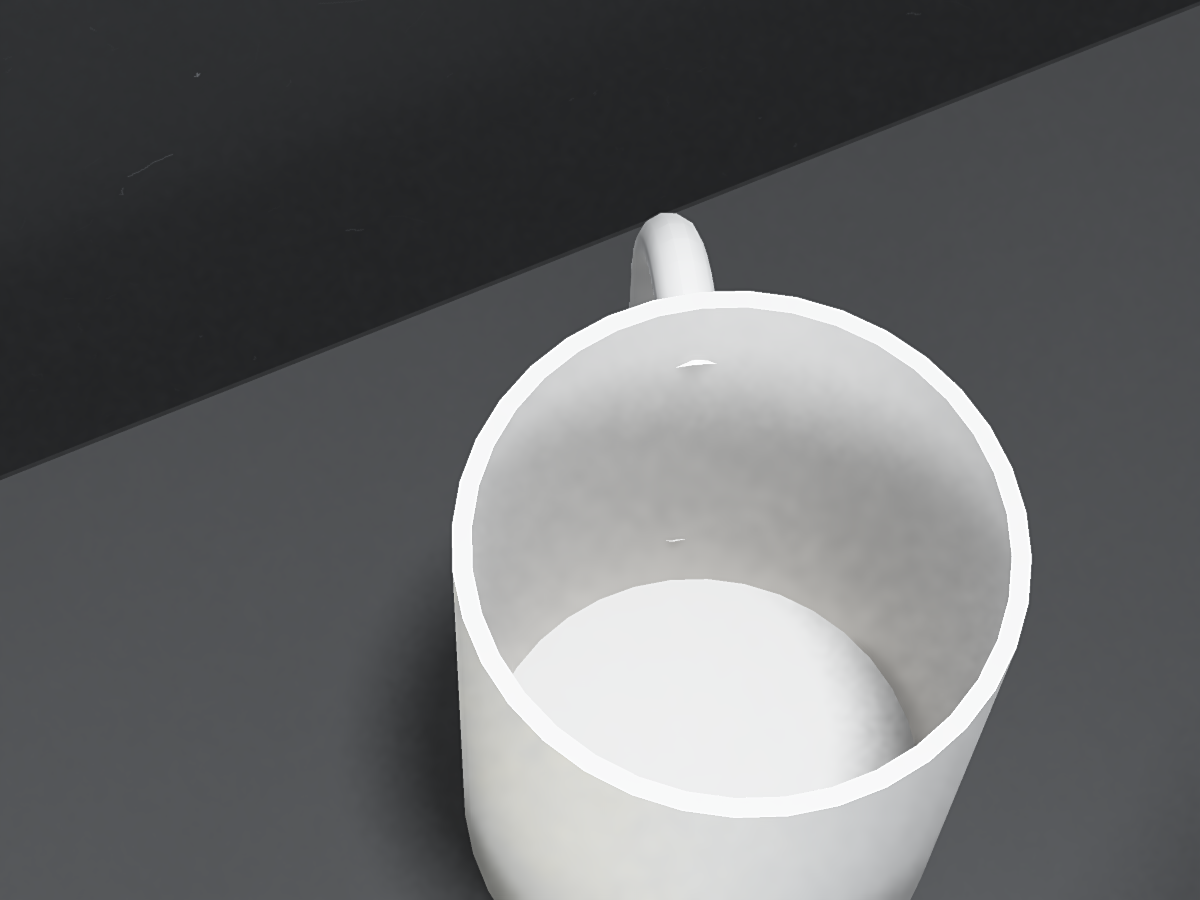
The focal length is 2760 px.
Now find how far the mug near (727, 601) is from point (687, 865). Tell me briefly.
Answer: 11.3 centimetres
Does point (658, 468) or point (623, 292) sit farther from the camera? Answer in a sentence.
Answer: Point (623, 292) sits farther back.
Of the mug near (727, 601) and point (687, 865), which sits deeper in the scene? Tell me briefly.
Answer: The mug near (727, 601).
Please give distance of point (832, 779) from point (541, 525). Tell me briefly.
Answer: Close to 7.9 centimetres.
